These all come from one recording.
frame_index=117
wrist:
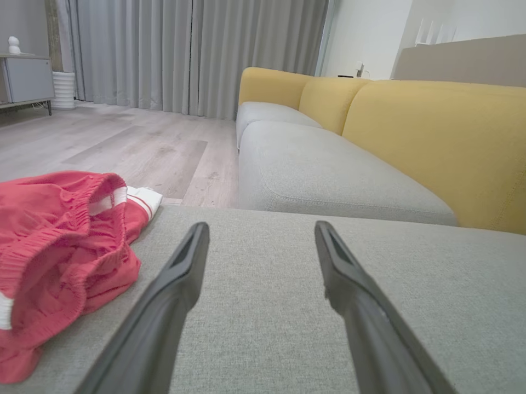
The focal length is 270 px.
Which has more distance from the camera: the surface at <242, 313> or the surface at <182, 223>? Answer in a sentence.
It's the surface at <182, 223>.
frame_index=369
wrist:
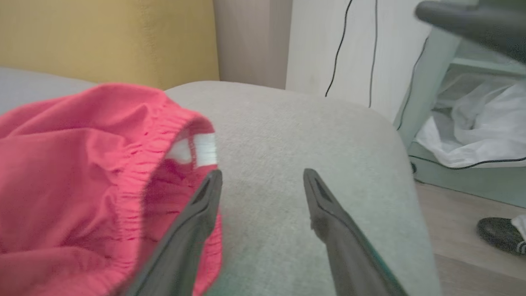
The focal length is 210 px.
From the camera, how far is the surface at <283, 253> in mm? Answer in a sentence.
It's 152 millimeters away.
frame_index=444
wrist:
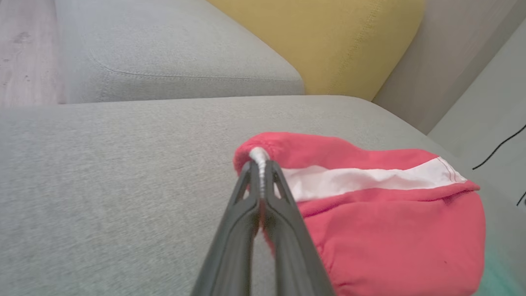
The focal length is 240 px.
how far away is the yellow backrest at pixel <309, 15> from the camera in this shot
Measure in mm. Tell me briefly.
About 731 millimeters from the camera.
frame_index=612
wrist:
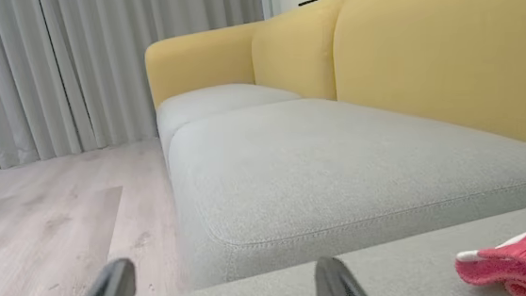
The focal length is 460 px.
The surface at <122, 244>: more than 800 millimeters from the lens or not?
yep
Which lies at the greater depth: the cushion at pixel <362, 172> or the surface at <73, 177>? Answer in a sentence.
The surface at <73, 177> is deeper.
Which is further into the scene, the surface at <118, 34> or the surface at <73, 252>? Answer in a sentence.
It's the surface at <118, 34>.
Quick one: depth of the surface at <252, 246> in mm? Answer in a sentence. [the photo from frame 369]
That's 153 millimeters.
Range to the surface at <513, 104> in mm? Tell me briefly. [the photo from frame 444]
Close to 810 millimeters.
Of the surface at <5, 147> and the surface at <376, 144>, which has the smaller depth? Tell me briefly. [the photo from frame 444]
Should be the surface at <5, 147>.
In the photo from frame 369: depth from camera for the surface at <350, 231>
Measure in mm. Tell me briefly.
Roughly 68 millimeters.
